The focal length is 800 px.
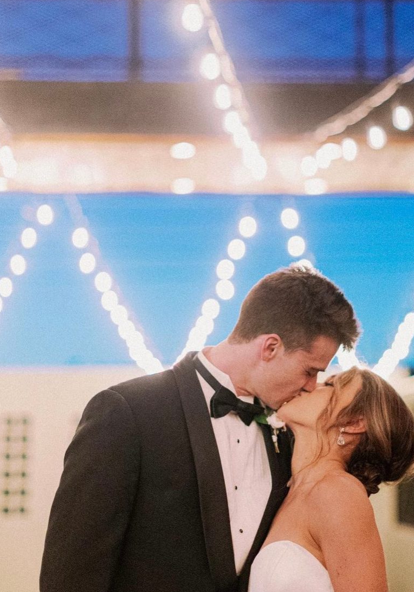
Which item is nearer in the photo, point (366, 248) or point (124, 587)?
point (124, 587)

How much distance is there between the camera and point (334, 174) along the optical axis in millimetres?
5972

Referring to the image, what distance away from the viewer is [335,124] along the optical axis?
531 cm

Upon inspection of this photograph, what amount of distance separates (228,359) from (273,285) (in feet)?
0.71

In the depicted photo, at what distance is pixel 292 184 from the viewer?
19.8 feet

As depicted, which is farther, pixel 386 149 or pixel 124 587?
pixel 386 149

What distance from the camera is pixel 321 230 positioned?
18.4ft

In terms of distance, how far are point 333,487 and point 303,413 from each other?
245 mm

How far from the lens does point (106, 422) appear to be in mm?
1719

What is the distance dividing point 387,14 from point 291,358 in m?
4.16

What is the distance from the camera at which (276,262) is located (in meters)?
5.75

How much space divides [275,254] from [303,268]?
12.0 feet

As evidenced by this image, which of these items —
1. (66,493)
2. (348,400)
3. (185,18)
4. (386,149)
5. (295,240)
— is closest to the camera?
(66,493)

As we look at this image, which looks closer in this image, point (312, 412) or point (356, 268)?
point (312, 412)

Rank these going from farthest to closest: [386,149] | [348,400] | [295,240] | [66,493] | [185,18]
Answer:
[386,149], [295,240], [185,18], [348,400], [66,493]

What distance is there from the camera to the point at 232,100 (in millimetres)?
4720

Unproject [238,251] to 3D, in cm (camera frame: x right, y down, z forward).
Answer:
(21, -30, 538)

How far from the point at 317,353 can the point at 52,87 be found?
154 inches

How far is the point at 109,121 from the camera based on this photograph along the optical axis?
5.28 metres

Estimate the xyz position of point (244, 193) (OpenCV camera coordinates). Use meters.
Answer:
(0.29, -0.79, 6.14)

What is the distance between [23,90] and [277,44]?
171cm

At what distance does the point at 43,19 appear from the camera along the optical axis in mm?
5400

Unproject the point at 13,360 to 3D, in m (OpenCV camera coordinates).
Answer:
(-1.59, 0.53, 6.65)
